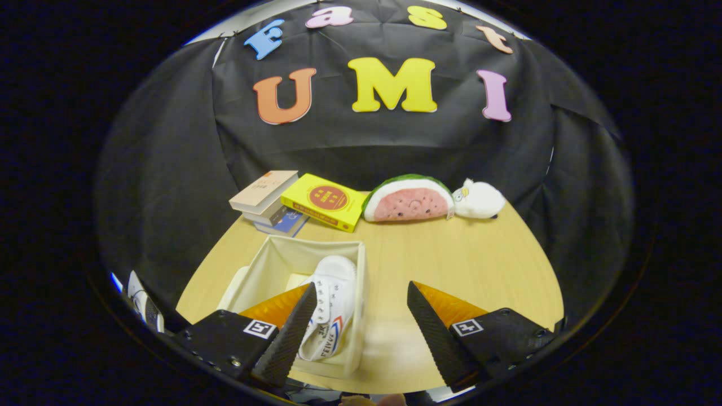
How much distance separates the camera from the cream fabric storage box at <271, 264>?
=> Roughly 12.7 inches.
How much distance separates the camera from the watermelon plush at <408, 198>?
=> Roughly 20.8 inches.
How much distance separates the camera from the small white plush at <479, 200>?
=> Roughly 20.1 inches.
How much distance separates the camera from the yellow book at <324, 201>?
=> Roughly 22.3 inches.
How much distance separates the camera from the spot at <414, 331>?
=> Roughly 10.3 inches.
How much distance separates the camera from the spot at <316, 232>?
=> Roughly 22.0 inches.
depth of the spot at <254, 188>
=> It's 23.3 inches away.
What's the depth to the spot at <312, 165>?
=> 31.4 inches from the camera.
